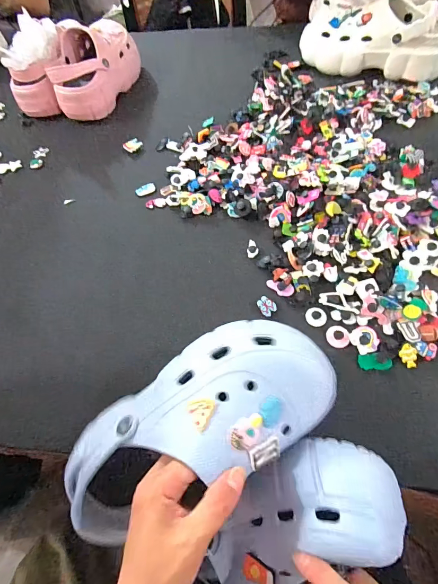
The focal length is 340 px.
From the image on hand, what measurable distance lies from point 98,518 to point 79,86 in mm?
686

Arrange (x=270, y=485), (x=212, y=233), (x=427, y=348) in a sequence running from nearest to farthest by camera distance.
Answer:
(x=270, y=485) < (x=427, y=348) < (x=212, y=233)

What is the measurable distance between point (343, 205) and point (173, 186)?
26.5cm

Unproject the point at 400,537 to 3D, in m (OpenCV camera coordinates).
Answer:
(0.133, 0.180, 0.251)

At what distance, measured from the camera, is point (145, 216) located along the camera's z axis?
1.746ft

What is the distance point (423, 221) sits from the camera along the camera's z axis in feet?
1.553

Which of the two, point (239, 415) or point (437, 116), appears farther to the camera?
point (437, 116)

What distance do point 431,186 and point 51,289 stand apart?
56.5 cm

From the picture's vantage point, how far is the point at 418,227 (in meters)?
0.471

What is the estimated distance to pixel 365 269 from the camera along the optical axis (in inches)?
17.02

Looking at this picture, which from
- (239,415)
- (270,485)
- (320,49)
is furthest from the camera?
(320,49)

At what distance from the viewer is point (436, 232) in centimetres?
46.4

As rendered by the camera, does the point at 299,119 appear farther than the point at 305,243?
Yes

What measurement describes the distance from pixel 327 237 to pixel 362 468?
0.284 metres

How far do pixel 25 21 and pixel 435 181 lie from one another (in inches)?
28.78

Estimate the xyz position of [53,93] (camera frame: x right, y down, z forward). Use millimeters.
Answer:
(-313, -376, 648)

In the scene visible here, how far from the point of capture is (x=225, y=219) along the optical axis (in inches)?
20.32

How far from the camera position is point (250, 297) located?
0.438 meters

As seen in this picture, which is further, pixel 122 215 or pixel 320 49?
pixel 320 49

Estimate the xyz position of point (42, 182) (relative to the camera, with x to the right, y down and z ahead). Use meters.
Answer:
(-0.300, -0.187, 0.581)

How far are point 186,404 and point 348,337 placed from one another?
0.218 metres

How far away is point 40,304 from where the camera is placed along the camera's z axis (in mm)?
468

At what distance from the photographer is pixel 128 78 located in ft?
2.323
